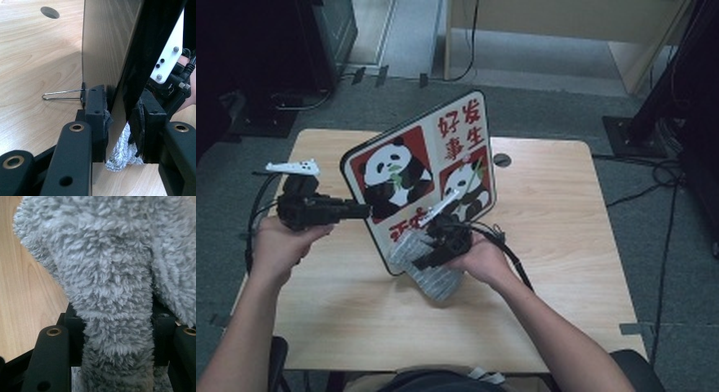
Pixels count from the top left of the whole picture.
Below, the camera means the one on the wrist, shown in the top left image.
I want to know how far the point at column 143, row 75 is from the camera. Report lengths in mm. 73
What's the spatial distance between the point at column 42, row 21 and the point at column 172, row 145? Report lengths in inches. 17.4
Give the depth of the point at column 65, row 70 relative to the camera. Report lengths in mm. 364
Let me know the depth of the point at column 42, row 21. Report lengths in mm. 426
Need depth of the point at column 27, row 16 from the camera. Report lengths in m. 0.413
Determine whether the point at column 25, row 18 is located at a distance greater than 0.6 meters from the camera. nope
